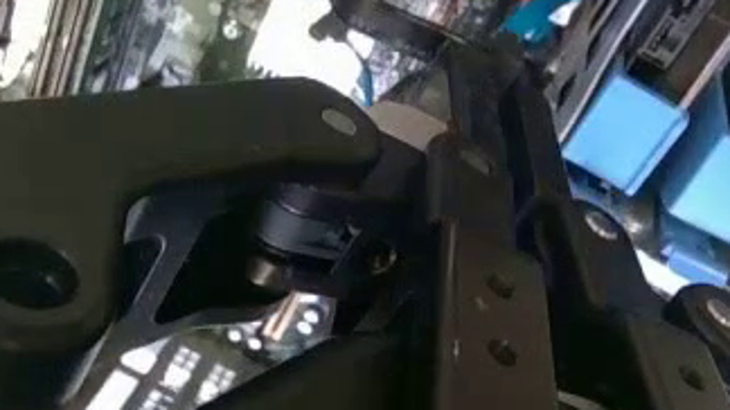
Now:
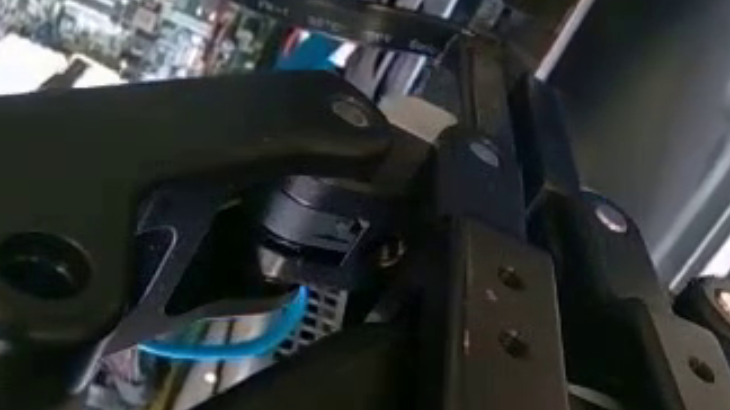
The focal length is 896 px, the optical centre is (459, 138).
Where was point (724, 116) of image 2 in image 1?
out of view
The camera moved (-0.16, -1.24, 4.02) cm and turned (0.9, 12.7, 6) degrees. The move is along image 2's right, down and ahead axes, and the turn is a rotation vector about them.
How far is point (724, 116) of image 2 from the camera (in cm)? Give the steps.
Same point in image 1: out of view, so can't triangulate
Depth by eye ≈ 20.1 cm
